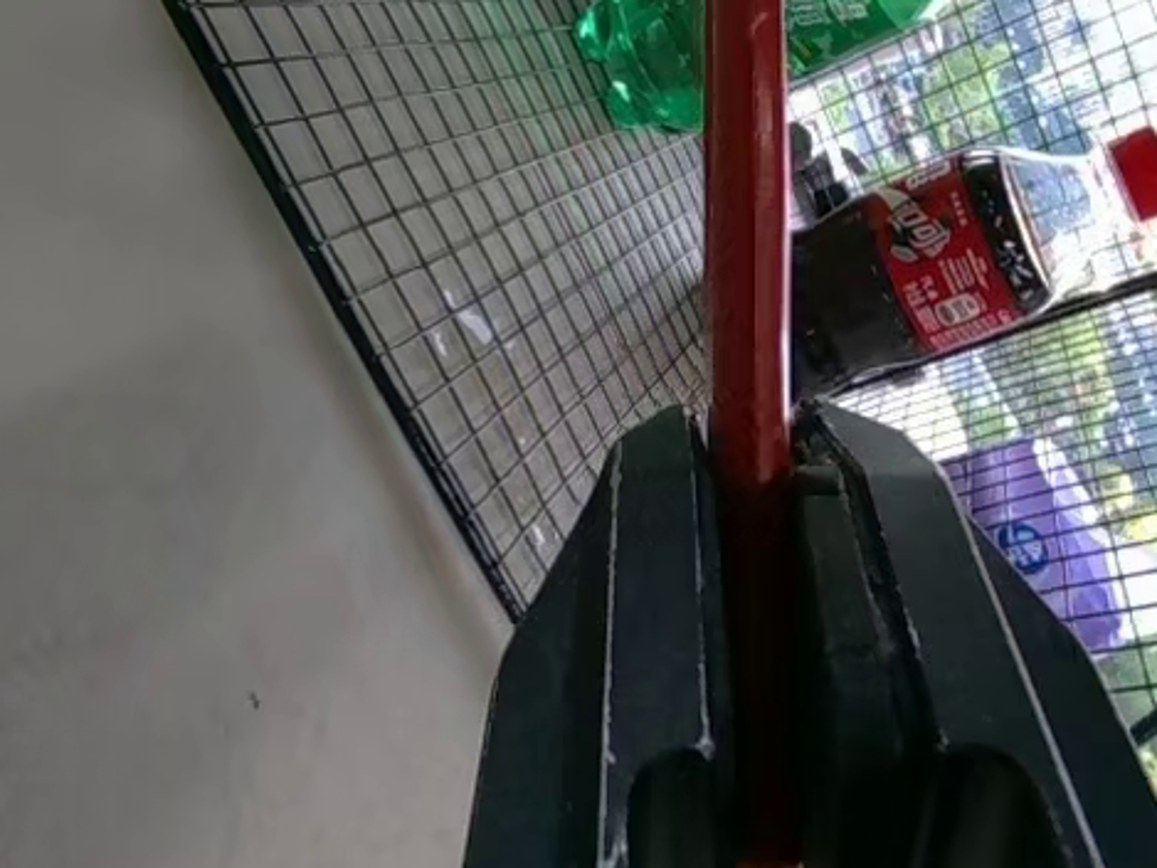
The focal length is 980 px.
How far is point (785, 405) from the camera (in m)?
0.078
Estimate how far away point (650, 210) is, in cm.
32.6
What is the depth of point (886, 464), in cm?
7.7
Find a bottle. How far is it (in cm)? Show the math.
Position in the image: (948, 255)
Edges: (942, 160), (1000, 326)
Size in the image = √((1000 - 942)² + (326 - 160)²) = 176 px
Physical size ≈ 5.8 cm
Depth = focal length × physical size / size in the image = 980 × 5.8 / 176 = 32.3 cm
